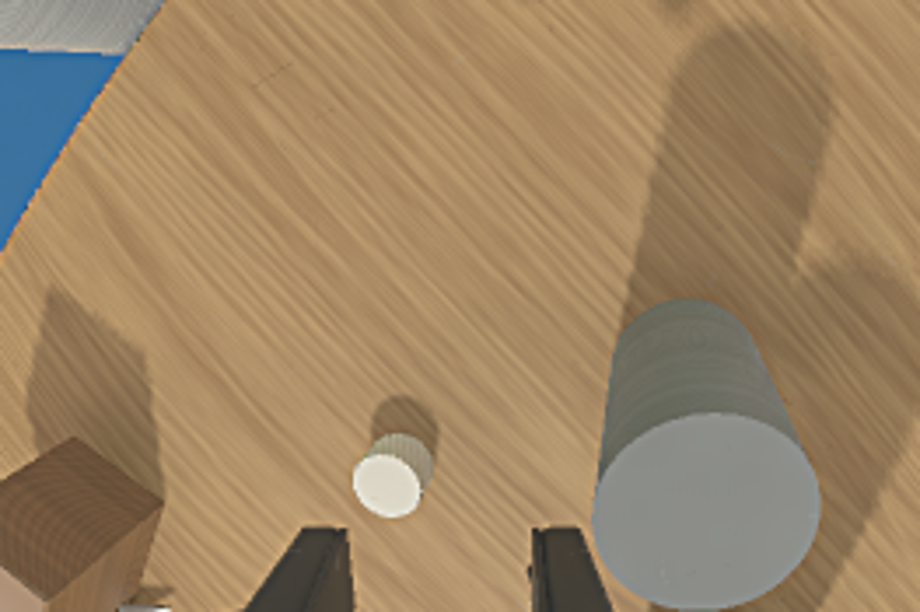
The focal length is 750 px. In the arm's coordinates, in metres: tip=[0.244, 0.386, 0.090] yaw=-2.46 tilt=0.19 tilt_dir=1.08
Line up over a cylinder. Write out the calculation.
Cylinder: pixel (697, 463)
Going straight down, the gripper lands at: (537, 350)
Error right in the image ≈ 0.039 m
Error up in the image ≈ 0.006 m (as if seen from straight overhead; perspective puts the point's pixel below the landing spot)
Image right, in the arm's axes = (cos(yaw), sin(yaw)) = (cos(-2.46), sin(-2.46)) = (-0.777, -0.630)
Image up, in the arm's axes = (-sin(yaw), cos(yaw)) = (0.630, -0.777)
Move = error right × image right + error up × image up = 0.039 × (-0.777, -0.630) + 0.006 × (0.630, -0.777) = (-0.027, -0.029) m
Goal = tip + move = (0.244, 0.386) + (-0.027, -0.029) = (0.217, 0.357) m
Distance to move = √((-0.027)² + (-0.029)²) = 0.040 m
Lined up already (within 0.02 m)? 0.040 ≥ 0.02, so no
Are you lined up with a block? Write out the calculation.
Block: pixel (50, 554)
Going straight down, the gripper lands at: (537, 350)
Error right in the image ≈ -0.145 m
Error up in the image ≈ -0.059 m
Image right, in the arm's axes = (cos(yaw), sin(yaw)) = (cos(-2.46), sin(-2.46)) = (-0.777, -0.630)
Image up, in the arm's axes = (-sin(yaw), cos(yaw)) = (0.630, -0.777)
Move = error right × image right + error up × image up = -0.145 × (-0.777, -0.630) + (-0.059) × (0.630, -0.777) = (0.075, 0.137) m
Goal = tip + move = (0.244, 0.386) + (0.075, 0.137) = (0.319, 0.523) m
Distance to move = √(0.075² + 0.137²) = 0.156 m
Lined up (within 0.02 m)? 0.156 ≥ 0.02, so no
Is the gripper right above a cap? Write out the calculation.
Cap: pixel (393, 473)
Going straight down, the gripper lands at: (537, 350)
Error right in the image ≈ -0.040 m
Error up in the image ≈ -0.035 m
Image right, in the arm's axes = (cos(yaw), sin(yaw)) = (cos(-2.46), sin(-2.46)) = (-0.777, -0.630)
Image up, in the arm's axes = (-sin(yaw), cos(yaw)) = (0.630, -0.777)
Move = error right × image right + error up × image up = -0.040 × (-0.777, -0.630) + (-0.035) × (0.630, -0.777) = (0.009, 0.052) m
Goal = tip + move = (0.244, 0.386) + (0.009, 0.052) = (0.253, 0.438) m
Distance to move = √(0.009² + 0.052²) = 0.053 m
Lined up (within 0.02 m)? 0.053 ≥ 0.02, so no
